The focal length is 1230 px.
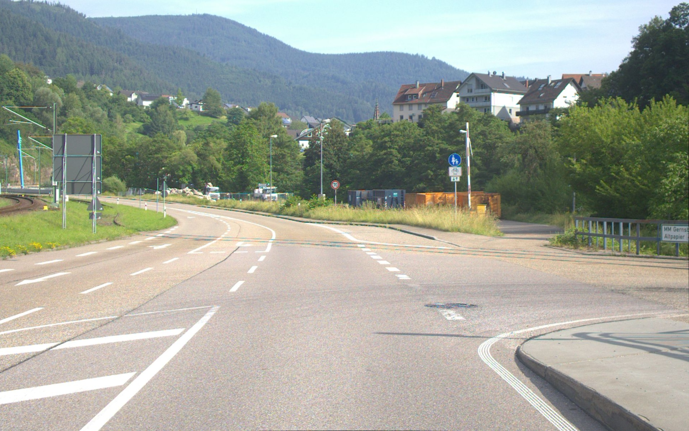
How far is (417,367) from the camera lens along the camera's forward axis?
11176 millimetres

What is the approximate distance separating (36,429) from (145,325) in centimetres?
689

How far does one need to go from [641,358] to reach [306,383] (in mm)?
3027

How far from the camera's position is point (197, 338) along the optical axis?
1362 centimetres

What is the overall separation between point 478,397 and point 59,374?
3.73 meters

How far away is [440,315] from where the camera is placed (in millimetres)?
16324

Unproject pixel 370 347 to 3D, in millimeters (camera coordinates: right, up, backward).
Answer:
(289, -1386, -12580)

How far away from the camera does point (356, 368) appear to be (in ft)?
36.6

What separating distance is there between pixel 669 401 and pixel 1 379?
5566 millimetres

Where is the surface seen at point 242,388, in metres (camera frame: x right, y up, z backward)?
(-0.81, -1.44, -10.05)

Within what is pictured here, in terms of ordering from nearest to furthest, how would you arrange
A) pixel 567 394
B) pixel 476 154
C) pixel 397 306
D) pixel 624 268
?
1. pixel 567 394
2. pixel 397 306
3. pixel 624 268
4. pixel 476 154

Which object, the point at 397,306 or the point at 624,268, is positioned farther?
the point at 624,268

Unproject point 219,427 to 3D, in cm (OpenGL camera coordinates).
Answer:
(-82, -144, -823)

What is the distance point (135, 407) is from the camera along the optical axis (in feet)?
29.8

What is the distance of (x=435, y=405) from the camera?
9.06 metres

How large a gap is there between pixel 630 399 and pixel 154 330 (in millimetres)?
7500

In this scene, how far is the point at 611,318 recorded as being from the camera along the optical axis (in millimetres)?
16258

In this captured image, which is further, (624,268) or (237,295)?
(624,268)

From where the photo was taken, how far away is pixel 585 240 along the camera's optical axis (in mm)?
38765

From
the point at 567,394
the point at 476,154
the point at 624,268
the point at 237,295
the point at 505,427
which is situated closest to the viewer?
the point at 505,427

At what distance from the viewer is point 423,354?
12.0 m

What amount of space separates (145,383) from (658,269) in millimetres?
20105
